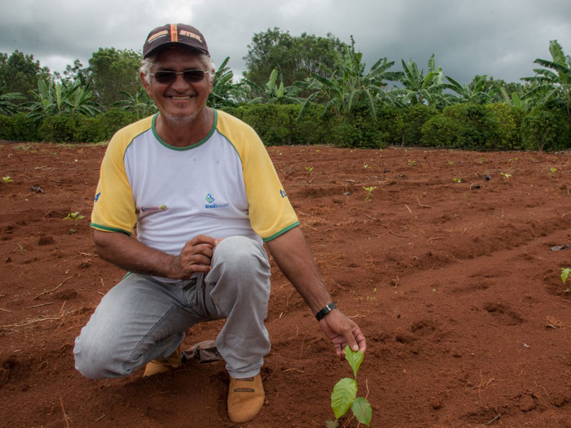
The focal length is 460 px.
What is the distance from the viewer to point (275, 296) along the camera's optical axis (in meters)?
2.90

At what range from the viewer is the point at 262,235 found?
5.88 feet

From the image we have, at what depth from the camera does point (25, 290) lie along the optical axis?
3078 mm

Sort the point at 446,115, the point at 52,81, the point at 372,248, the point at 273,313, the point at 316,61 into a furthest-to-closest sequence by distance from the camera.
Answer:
the point at 316,61, the point at 52,81, the point at 446,115, the point at 372,248, the point at 273,313

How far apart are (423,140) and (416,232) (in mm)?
11396

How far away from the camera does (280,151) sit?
41.5ft

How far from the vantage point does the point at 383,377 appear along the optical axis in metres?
1.96

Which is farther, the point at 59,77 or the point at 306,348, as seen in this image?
the point at 59,77

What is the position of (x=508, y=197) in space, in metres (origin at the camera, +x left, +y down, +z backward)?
(-2.60, -0.20, -5.28)

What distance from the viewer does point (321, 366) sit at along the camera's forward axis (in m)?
2.09

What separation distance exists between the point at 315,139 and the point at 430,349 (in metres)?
14.4

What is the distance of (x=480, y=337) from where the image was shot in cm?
220

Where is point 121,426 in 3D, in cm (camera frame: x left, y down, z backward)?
(62, 81, -176)

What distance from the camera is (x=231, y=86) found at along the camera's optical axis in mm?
19098

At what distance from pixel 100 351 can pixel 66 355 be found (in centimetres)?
74

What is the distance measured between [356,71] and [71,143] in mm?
11437

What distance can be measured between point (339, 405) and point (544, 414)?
2.47 feet

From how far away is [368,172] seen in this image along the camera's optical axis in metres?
7.81

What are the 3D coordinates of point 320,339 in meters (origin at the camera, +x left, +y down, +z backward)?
(-0.18, 0.63, -2.31)

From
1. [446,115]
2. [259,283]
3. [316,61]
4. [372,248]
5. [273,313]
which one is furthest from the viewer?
[316,61]

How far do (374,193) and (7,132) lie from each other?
69.6ft

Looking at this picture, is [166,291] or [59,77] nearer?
[166,291]

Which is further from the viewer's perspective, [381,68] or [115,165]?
[381,68]
